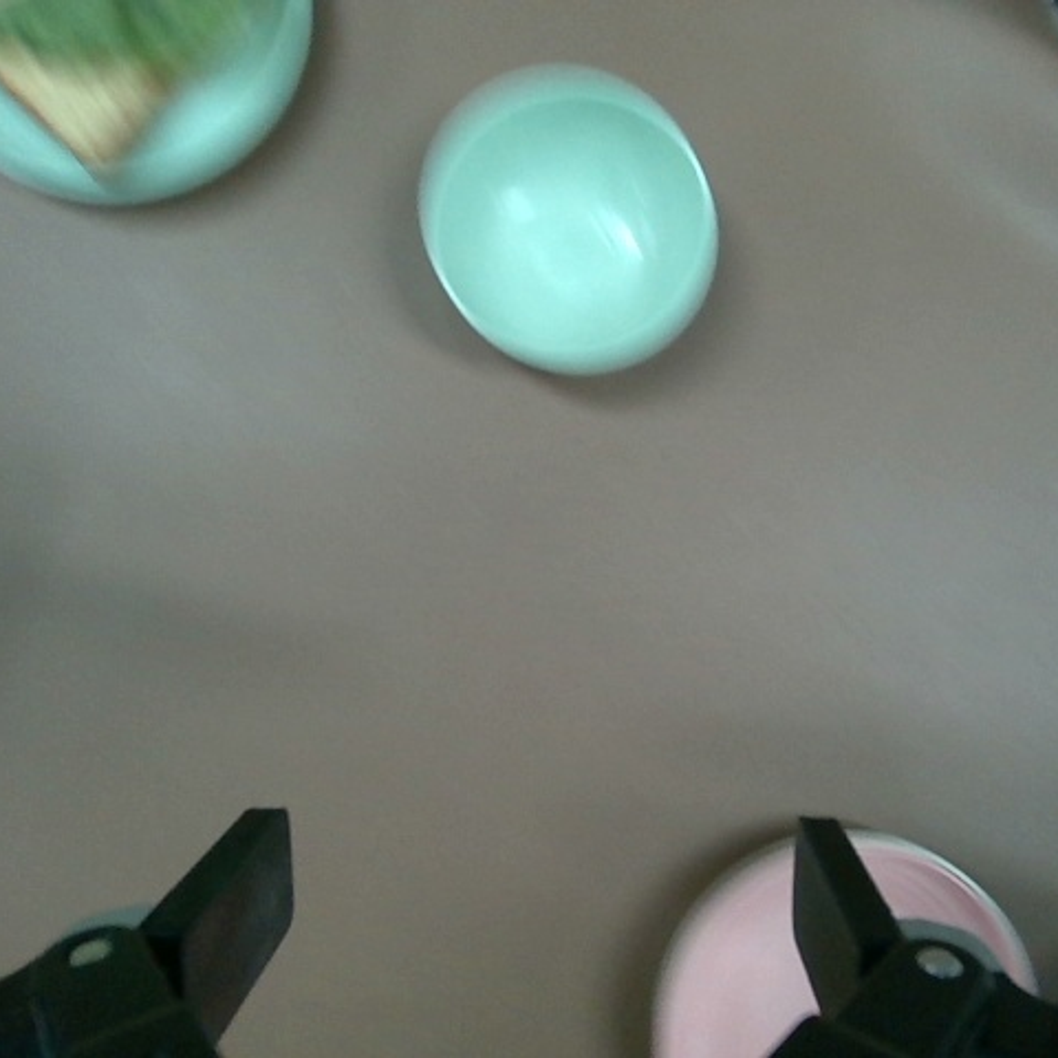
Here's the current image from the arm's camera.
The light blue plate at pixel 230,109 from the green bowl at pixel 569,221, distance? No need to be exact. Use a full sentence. The actual distance between the light blue plate at pixel 230,109 and the green bowl at pixel 569,221 is close to 179 mm.
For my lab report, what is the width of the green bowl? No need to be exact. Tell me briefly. The breadth of the green bowl is about 134 mm.
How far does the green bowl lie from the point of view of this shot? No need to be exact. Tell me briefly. The green bowl sits 438 mm from the camera.
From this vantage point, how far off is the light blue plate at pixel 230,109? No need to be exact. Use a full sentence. Along the camera's viewing axis, the light blue plate at pixel 230,109 is 427 mm out.
